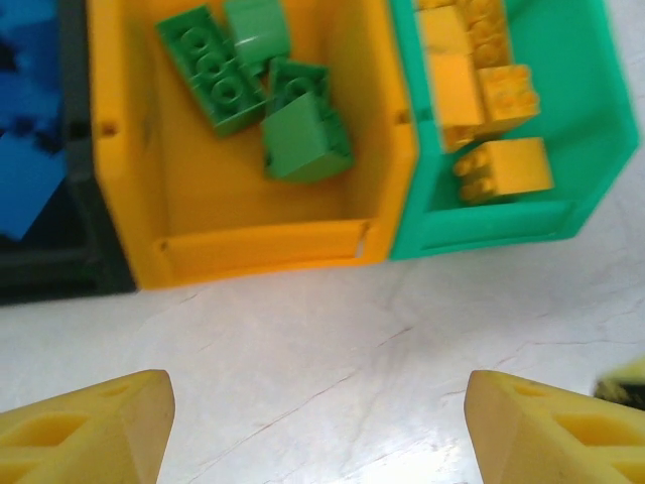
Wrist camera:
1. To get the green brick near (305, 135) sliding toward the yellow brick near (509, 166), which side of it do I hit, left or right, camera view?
left
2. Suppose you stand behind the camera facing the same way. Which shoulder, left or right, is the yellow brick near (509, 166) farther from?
left
